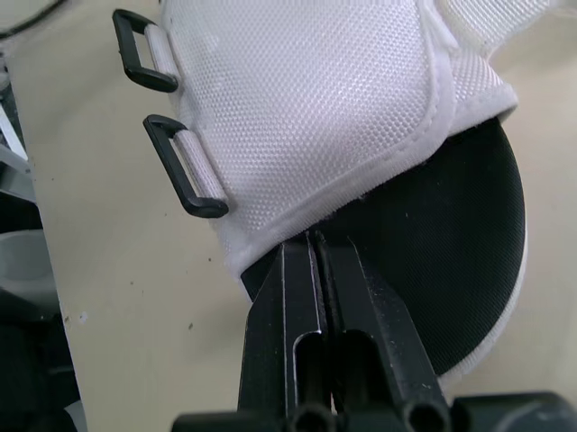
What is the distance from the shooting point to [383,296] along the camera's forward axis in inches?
2.71

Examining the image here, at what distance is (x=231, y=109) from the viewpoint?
0.10 m

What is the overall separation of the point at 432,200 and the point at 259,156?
0.05m

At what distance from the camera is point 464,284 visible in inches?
3.60

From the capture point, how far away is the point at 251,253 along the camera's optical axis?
3.82 inches

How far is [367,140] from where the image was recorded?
0.09 meters

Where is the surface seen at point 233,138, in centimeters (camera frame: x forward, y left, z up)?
(10.3, 1.7, 2.4)

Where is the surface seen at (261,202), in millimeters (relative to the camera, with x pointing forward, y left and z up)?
(97, 8, 4)

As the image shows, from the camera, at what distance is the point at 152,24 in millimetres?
125

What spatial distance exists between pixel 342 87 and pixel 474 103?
0.04m

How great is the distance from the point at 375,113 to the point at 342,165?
0.02 meters

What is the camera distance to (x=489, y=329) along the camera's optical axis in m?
0.09

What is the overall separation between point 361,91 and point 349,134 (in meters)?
0.01

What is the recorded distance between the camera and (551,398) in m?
0.05

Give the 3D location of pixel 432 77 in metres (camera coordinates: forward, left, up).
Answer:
(0.090, -0.037, 0.037)

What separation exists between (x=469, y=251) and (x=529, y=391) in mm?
45

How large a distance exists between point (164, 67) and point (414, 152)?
3.34 inches

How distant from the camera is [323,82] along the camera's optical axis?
0.10 m
